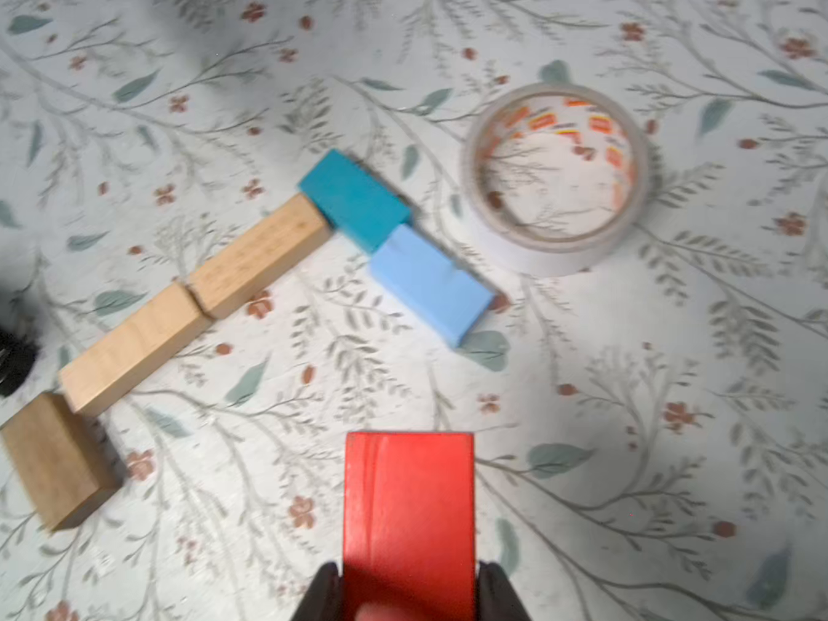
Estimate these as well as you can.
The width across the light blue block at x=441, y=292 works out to 1.2 inches.
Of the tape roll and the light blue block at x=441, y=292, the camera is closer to the light blue block.
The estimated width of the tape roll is 3.6 inches.
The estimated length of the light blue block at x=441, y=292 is 2.4 inches.
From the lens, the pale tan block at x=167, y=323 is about 8.5 inches away.
